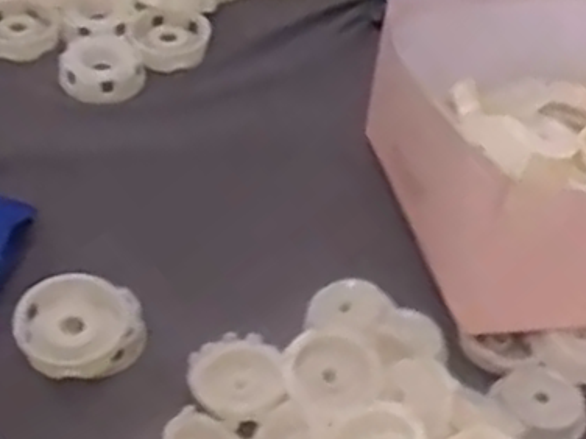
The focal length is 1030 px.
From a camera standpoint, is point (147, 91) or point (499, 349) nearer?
point (499, 349)

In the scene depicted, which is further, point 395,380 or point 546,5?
point 546,5

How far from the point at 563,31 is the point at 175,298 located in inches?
13.14

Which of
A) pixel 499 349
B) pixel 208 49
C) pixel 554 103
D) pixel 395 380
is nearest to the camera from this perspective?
pixel 395 380

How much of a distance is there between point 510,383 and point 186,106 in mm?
322

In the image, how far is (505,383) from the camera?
0.603 meters

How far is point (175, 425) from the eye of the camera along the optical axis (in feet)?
1.757

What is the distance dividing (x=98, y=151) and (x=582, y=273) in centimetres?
33.3

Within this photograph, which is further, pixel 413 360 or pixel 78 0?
pixel 78 0

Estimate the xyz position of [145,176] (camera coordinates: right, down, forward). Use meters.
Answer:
(-0.106, -0.031, 0.736)

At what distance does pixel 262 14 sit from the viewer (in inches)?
33.44

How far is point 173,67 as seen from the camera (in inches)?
31.13

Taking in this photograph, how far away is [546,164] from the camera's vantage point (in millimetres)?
705

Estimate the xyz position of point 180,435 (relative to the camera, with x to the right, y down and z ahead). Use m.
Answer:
(-0.060, 0.114, 0.534)

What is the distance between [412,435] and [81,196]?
320mm

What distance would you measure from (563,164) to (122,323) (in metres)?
0.315

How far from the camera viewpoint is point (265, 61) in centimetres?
80.8

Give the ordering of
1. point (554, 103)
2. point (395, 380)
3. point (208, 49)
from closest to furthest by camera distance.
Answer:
point (395, 380)
point (554, 103)
point (208, 49)

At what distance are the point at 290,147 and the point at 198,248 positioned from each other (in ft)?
0.327

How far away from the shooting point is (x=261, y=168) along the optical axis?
749mm

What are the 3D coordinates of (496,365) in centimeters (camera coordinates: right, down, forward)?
(11.8, 8.6, 61.0)

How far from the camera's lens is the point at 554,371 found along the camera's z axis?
0.600 m

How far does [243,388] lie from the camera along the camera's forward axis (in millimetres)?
561
